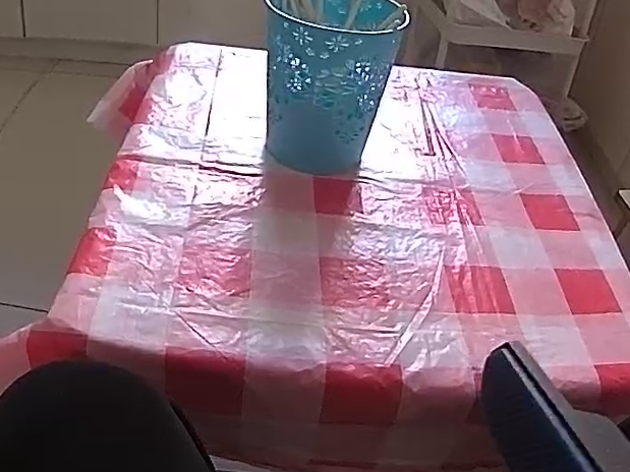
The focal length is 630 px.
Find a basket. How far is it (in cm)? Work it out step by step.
Pixel: (329, 72)
Edges: (267, 77), (387, 77)
Span in pixels = 387 - 267 = 120 px
Physical span ≈ 11.3 cm
Depth = focal length · physical span / span in pixels = 630 · 11.3 / 120 = 59.3 cm
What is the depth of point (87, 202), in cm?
122.9
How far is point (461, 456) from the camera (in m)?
0.444
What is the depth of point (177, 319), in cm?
45.0
